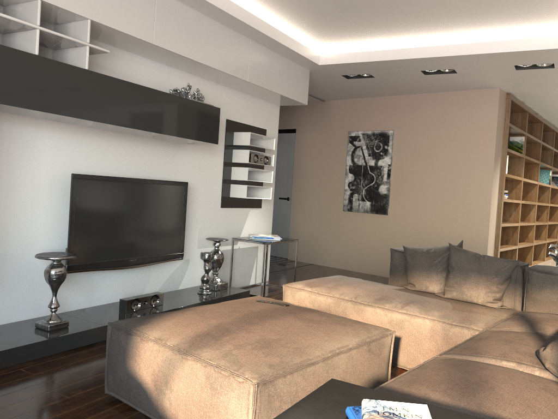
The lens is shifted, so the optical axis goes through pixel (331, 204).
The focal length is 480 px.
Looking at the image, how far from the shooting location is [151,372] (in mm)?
2108

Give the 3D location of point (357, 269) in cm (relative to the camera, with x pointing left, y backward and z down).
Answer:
(-37, -690, 93)

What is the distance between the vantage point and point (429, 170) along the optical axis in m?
6.27

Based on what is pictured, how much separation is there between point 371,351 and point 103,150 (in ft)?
8.45

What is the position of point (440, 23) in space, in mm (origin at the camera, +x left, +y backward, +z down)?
(-976, -4311, -1631)

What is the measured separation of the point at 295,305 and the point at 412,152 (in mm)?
3986

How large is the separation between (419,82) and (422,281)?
3.08m

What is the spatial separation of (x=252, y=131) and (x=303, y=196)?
2.40m

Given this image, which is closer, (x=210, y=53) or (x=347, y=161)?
(x=210, y=53)

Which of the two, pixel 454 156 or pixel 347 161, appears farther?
pixel 347 161

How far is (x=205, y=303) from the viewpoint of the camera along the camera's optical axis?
4.07m

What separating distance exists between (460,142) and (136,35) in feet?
13.2

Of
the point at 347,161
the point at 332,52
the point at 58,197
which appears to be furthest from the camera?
the point at 347,161

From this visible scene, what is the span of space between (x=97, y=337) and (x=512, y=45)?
163 inches

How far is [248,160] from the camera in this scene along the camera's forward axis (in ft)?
16.0

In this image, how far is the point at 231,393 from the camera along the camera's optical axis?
1822mm

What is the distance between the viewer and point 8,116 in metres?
3.03

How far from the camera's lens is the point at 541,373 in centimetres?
192

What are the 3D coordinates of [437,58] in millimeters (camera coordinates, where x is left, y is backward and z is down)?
(-1044, -4734, -1446)

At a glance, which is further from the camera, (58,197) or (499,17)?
(499,17)

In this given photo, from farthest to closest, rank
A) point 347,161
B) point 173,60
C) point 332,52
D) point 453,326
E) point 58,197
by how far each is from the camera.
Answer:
1. point 347,161
2. point 332,52
3. point 173,60
4. point 58,197
5. point 453,326

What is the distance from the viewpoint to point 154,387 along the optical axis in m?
2.09

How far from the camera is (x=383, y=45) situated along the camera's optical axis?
16.6 feet
